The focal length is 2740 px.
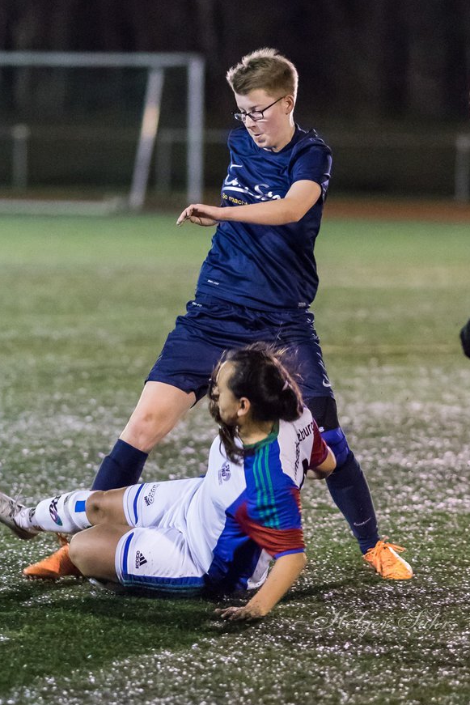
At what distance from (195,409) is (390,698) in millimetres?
9028

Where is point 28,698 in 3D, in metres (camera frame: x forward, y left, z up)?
(7.04, 0.53, -0.89)

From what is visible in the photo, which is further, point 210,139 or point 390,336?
point 210,139

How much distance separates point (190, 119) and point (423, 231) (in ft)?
48.3

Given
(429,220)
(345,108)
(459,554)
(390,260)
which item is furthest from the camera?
(345,108)

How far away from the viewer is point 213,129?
73.4m

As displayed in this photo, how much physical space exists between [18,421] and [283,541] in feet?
22.6

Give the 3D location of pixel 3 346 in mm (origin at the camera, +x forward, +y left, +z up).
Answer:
(20079, 1694, 47)

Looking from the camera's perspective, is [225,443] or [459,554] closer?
[225,443]

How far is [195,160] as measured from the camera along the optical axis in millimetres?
53349

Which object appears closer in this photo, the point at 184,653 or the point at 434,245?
the point at 184,653

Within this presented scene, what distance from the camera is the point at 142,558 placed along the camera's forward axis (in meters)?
8.60

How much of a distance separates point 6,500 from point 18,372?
818cm

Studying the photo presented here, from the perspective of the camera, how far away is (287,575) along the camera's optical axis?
7.99 meters

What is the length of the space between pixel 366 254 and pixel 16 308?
13.3 m

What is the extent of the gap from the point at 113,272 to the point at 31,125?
1345 inches

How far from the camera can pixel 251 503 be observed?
8179mm

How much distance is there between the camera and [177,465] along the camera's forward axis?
1307 cm

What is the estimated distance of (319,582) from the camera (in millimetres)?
9345

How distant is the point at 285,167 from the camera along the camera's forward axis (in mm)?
9457

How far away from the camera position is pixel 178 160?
2552 inches

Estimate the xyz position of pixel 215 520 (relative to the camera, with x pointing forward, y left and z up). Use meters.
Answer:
(8.44, 0.06, -0.52)

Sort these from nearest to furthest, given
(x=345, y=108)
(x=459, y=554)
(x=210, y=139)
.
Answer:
(x=459, y=554)
(x=210, y=139)
(x=345, y=108)
